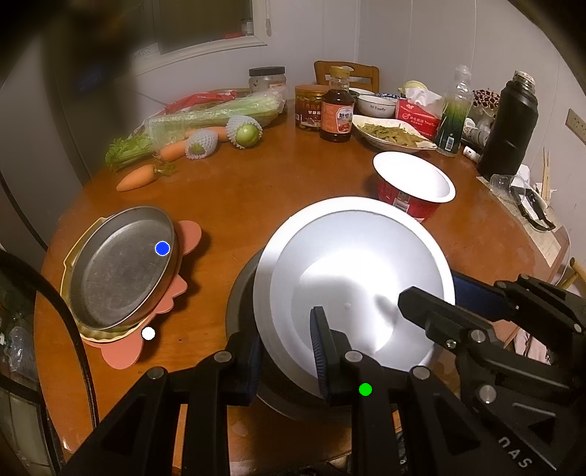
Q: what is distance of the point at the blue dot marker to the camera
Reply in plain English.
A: Depth: 7.4 in.
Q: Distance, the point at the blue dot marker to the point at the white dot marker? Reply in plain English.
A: They're about 3.2 in apart.
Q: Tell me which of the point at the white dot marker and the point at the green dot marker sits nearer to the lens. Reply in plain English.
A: The point at the green dot marker sits closer.
